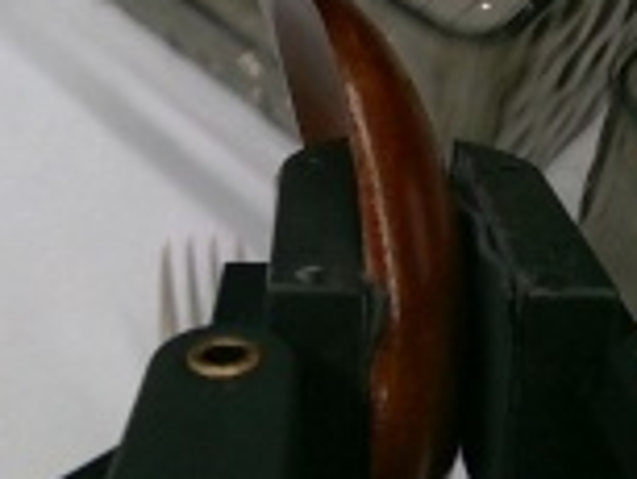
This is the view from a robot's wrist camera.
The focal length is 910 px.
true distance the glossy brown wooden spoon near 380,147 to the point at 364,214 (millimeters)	7
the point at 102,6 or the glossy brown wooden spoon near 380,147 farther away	point at 102,6
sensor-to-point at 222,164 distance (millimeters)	239
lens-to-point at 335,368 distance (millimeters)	74
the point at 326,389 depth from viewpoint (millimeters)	74
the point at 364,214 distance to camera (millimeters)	85
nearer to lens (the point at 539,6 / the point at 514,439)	point at 514,439
